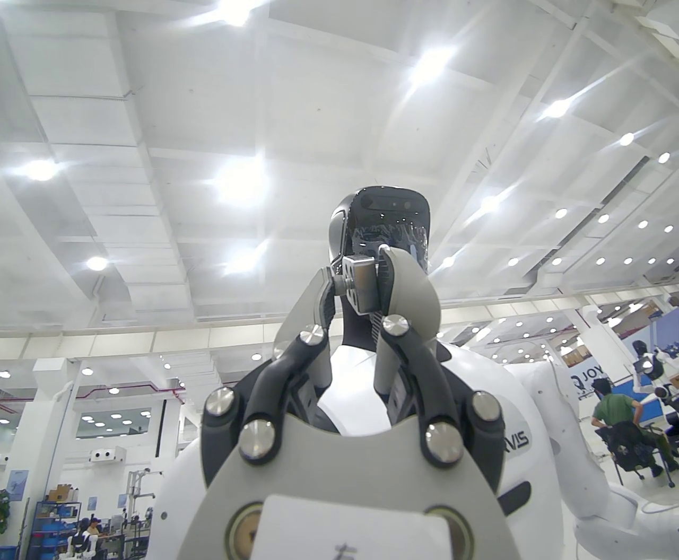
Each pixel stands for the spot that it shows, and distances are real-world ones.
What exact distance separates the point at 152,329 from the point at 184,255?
1.500m

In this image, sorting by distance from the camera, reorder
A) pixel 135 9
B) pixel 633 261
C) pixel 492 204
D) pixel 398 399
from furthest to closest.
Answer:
pixel 633 261 > pixel 492 204 > pixel 135 9 > pixel 398 399

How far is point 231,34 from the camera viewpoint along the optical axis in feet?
7.711

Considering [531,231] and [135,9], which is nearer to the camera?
[135,9]

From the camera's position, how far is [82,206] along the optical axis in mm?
2849

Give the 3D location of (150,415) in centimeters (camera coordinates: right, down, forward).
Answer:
(-412.9, 309.1, 495.3)

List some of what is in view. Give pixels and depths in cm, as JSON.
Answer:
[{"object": "metal block", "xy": [360, 289], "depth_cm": 12.3}]

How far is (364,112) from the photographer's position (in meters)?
2.999

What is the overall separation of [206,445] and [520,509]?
0.325 meters

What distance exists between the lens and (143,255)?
3.412m

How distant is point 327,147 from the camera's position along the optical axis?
3.177m

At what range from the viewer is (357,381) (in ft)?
1.023

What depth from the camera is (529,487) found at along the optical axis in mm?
235

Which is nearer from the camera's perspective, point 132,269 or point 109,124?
point 109,124

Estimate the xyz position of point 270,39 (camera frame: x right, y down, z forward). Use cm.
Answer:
(-77.9, -228.4, 243.1)

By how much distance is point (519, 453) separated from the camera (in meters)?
0.239

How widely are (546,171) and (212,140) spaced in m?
4.796

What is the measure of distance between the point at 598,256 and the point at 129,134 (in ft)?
27.671
